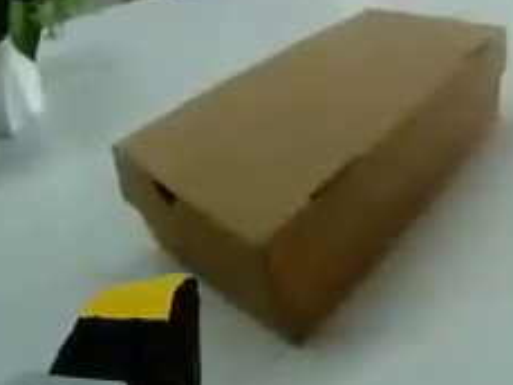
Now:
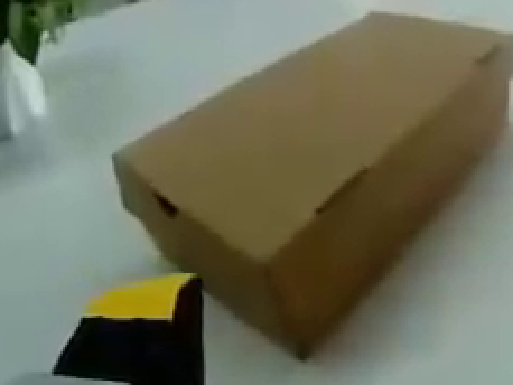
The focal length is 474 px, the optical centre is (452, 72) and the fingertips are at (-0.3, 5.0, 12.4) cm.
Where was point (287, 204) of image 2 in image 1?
[282, 190]
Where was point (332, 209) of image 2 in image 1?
[325, 195]
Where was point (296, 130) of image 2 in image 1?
[290, 122]
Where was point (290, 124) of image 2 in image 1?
[284, 116]
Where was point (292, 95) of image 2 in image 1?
[286, 88]
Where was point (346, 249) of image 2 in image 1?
[338, 236]
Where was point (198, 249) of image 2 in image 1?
[194, 237]
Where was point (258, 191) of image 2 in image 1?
[254, 178]
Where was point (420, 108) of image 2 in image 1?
[408, 101]
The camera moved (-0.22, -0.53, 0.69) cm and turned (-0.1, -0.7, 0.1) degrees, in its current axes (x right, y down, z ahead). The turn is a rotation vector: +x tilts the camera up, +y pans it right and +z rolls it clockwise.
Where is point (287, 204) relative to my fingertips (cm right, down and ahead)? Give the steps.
Match in image 1: (282, 190)
Lens distortion: too large to triangulate
Depth ≈ 21.4 cm
Right of the camera ≈ -8.0 cm
Down from the camera ≈ 6.4 cm
From the fingertips = (right, down, depth) - fingertips = (-8.0, 6.4, 21.4) - (-0.3, 5.0, 12.4) = (-7.7, 1.4, 9.0) cm
Between the fingers? no
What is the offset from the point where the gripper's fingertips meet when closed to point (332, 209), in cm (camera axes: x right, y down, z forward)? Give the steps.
Match in image 1: (325, 195)
Lens distortion: too large to triangulate
Depth ≈ 21.9 cm
Right of the camera ≈ -5.8 cm
Down from the camera ≈ 6.7 cm
From the fingertips = (right, down, depth) - fingertips = (-5.8, 6.7, 21.9) - (-0.3, 5.0, 12.4) = (-5.5, 1.7, 9.5) cm
Between the fingers? no
